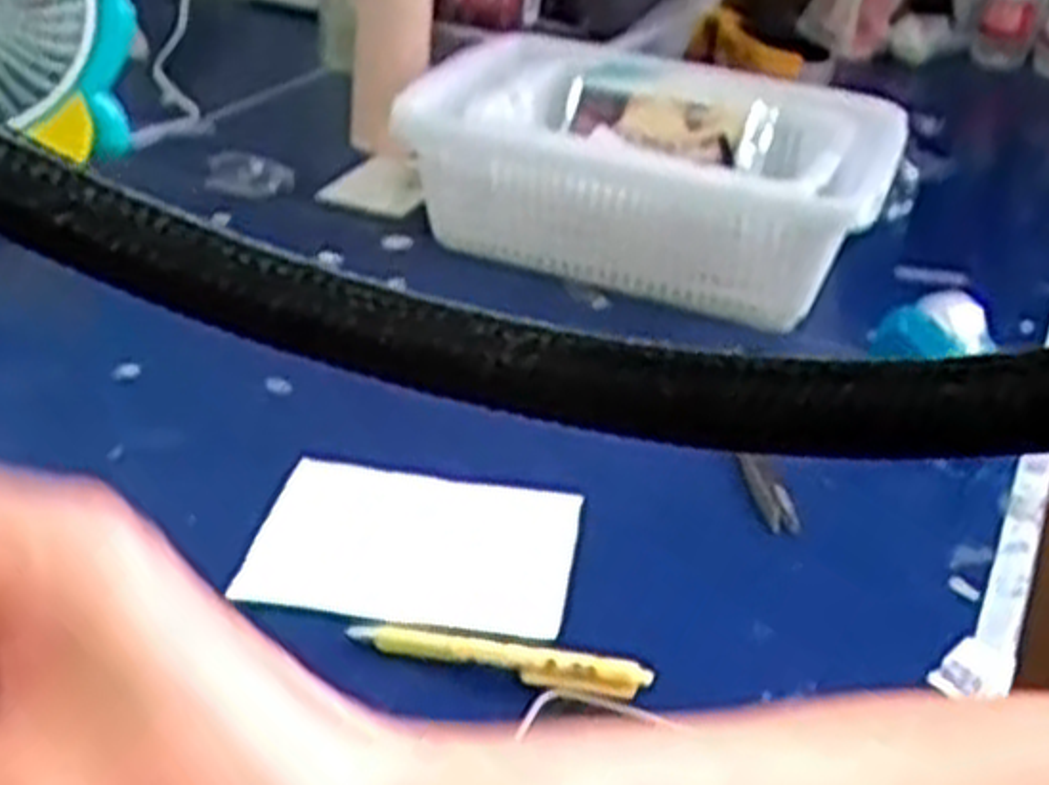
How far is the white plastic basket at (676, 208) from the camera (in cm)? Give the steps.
Edge pixels: (389, 118), (880, 215)
True size ≈ 37.4 cm
Apparent size = √((880 − 389)² + (215 − 118)²) = 500 px
Focal length ≈ 1450 px
Depth = focal length × true size / apparent size = 1450 × 37.4 / 500 = 108.5 cm
